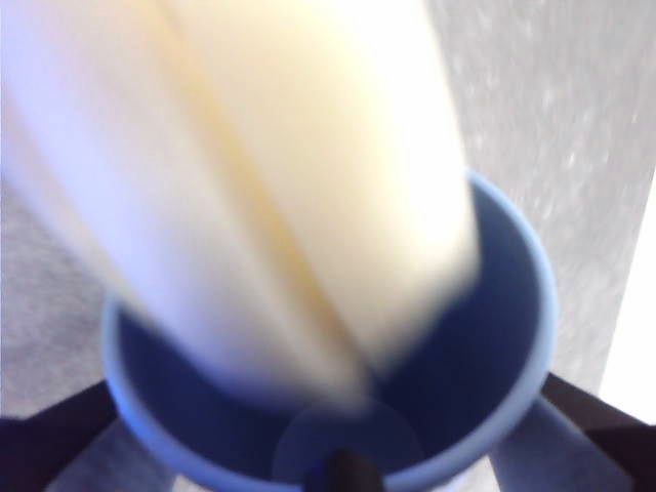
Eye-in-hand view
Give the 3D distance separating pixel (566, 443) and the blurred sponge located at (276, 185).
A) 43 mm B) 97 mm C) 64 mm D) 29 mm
C) 64 mm
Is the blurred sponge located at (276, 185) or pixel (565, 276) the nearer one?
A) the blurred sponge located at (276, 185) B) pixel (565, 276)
A) the blurred sponge located at (276, 185)
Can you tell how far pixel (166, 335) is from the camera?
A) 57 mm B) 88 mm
B) 88 mm
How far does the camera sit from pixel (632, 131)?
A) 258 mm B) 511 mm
B) 511 mm
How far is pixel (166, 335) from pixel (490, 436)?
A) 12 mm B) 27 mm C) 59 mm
C) 59 mm
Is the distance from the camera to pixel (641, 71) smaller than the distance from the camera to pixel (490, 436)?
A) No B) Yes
A) No
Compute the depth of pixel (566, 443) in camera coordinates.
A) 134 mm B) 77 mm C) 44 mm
B) 77 mm
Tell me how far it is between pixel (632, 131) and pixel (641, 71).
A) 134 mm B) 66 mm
B) 66 mm
